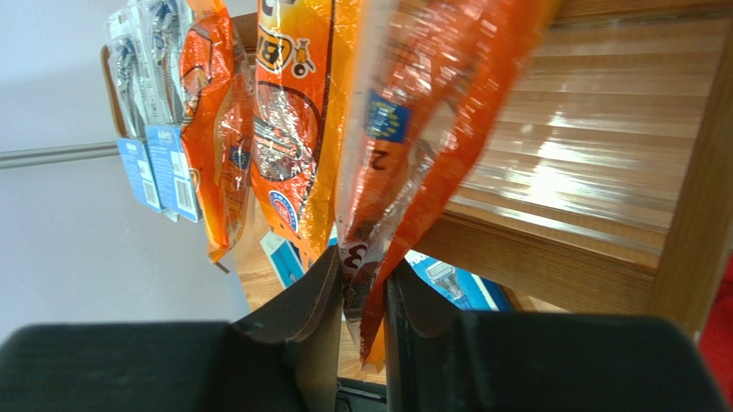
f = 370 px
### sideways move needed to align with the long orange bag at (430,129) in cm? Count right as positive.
2.0

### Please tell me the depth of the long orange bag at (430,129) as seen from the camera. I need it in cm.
10.2

